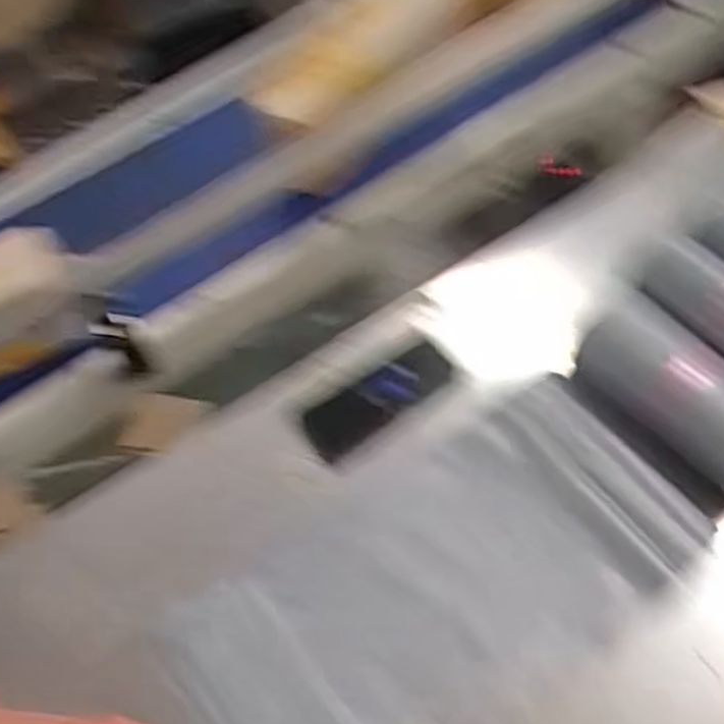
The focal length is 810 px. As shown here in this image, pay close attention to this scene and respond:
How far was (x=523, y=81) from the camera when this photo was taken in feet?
3.920

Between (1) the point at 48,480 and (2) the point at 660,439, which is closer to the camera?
(2) the point at 660,439

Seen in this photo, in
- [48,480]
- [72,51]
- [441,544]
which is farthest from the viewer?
[72,51]

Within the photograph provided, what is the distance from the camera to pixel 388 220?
3.679ft

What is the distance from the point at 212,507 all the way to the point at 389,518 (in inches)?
6.28

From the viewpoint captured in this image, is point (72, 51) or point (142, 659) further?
point (72, 51)

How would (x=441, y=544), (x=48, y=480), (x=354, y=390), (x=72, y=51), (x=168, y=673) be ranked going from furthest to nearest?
(x=72, y=51) → (x=48, y=480) → (x=354, y=390) → (x=441, y=544) → (x=168, y=673)

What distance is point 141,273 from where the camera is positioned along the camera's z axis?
1.011 meters

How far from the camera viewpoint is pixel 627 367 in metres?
0.774

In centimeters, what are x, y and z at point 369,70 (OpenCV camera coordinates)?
(1.0, -38.2, 109.6)

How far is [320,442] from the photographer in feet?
2.531

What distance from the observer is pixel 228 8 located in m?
2.127

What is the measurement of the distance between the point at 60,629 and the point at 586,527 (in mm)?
451

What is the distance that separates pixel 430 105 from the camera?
1.134 meters

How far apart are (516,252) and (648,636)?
0.429m

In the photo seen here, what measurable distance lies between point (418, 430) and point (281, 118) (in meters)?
0.522

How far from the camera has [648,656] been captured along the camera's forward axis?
653 mm

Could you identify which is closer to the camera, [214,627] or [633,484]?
[214,627]

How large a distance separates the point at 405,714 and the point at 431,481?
20.6 cm

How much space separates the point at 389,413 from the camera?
791 millimetres

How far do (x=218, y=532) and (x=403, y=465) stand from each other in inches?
7.02

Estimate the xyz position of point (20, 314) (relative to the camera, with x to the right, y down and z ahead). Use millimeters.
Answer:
(-406, -54, 980)

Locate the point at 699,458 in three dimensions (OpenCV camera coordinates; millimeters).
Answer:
(316, 92, 753)
